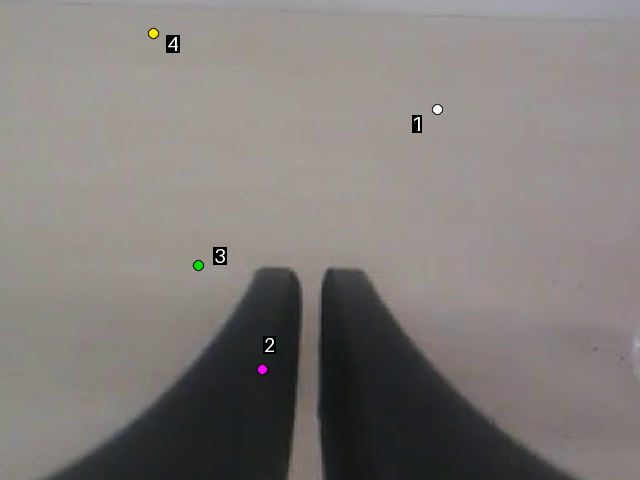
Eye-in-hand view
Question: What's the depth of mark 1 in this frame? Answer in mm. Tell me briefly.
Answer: About 548 mm from the camera.

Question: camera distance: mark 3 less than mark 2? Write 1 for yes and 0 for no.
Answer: 0

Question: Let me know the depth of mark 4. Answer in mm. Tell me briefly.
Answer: The depth is 631 mm.

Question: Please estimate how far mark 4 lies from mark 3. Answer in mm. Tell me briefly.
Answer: ~278 mm

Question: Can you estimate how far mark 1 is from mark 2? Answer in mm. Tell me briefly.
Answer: Roughly 479 mm.

